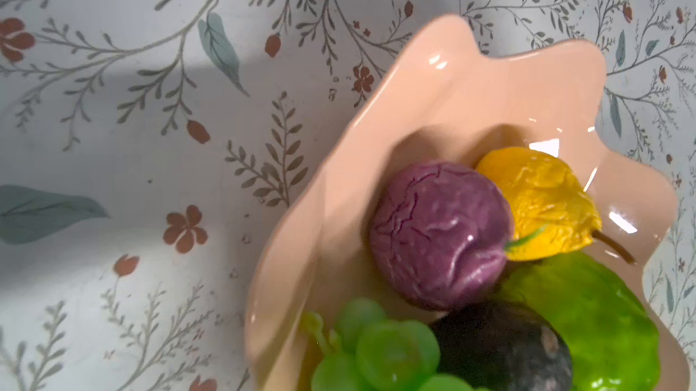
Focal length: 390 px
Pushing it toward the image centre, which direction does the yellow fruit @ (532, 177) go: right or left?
left
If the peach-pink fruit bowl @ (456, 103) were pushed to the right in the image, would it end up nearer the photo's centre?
no
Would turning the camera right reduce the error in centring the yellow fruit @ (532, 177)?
yes
